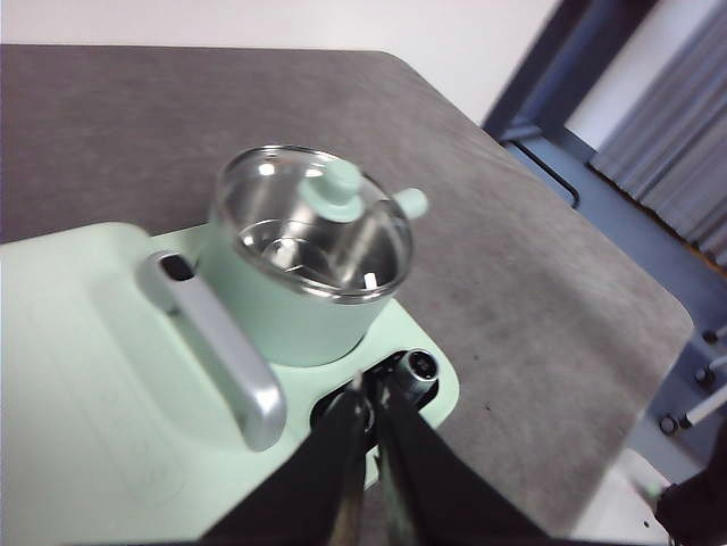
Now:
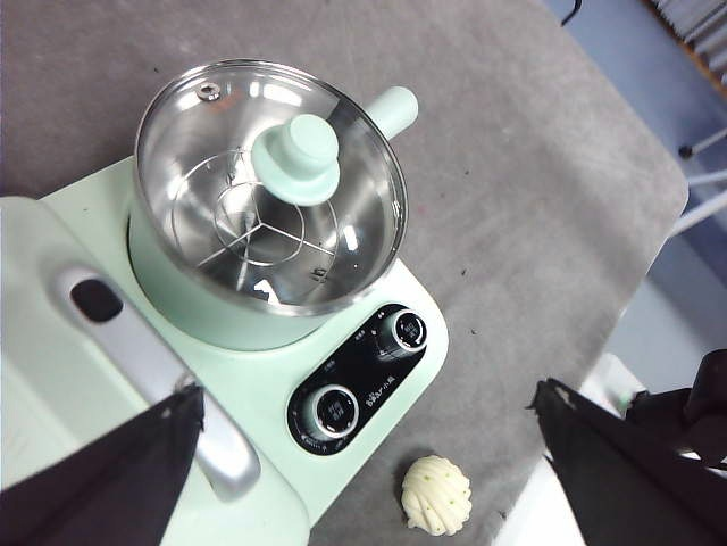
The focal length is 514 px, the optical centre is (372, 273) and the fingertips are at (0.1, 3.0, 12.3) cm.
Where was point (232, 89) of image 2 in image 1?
[285, 169]
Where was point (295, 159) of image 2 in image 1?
[332, 185]
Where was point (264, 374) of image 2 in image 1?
[294, 384]
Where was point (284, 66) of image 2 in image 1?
[325, 153]
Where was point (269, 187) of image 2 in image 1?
[312, 213]
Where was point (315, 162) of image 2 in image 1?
[346, 186]
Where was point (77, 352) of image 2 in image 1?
[152, 321]
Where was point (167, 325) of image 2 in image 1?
[231, 320]
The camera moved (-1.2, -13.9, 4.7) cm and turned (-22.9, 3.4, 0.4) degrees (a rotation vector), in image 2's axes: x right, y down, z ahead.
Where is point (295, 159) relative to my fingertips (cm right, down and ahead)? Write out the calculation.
In image 1: (332, 185)
Lens distortion: small
With the camera's turn undone = (332, 185) rotated by (22.9, -3.4, -0.4) degrees = (290, -57)
Parallax in y = -57 - 159 = -216 px
Pixels from centre = -57 - 273 = -330 px
Depth = (focal length * move down - pixels from centre * move ahead) / parallax = (514 * (-13.9) - (-330) * 4.7) / (-216) = (-7144.6 - (-1551)) / (-216) = -5593.6 / (-216) = 25.9 cm
Right of the camera = (x - centre x) * depth / focal length = (295 - 372) * 25.9 / 514 = -3.9 cm
Down from the camera = (y - centre y) * depth / focal length = (159 - 273) * 25.9 / 514 = -5.7 cm
Offset = (right, down, depth) - fingertips = (-3.9, -5.7, 25.9) - (0.1, 3.0, 12.3) = (-4.0, -8.7, 13.6) cm
Between the fingers? no
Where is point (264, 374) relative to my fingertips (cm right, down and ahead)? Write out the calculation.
In image 1: (294, 384)
Lens distortion: small
With the camera's turn undone = (294, 384) rotated by (22.9, -3.4, -0.4) degrees = (263, 176)
Parallax in y = 176 - 374 = -198 px
Pixels from centre = 176 - 273 = -97 px
Depth = (focal length * move down - pixels from centre * move ahead) / parallax = (514 * (-13.9) - (-97) * 4.7) / (-198) = (-7144.6 - (-455.9)) / (-198) = -6688.7 / (-198) = 33.8 cm
Right of the camera = (x - centre x) * depth / focal length = (264 - 372) * 33.8 / 514 = -7.1 cm
Down from the camera = (y - centre y) * depth / focal length = (374 - 273) * 33.8 / 514 = 6.6 cm
Offset = (right, down, depth) - fingertips = (-7.1, 6.6, 33.8) - (0.1, 3.0, 12.3) = (-7.2, 3.6, 21.5) cm
Between the fingers? no
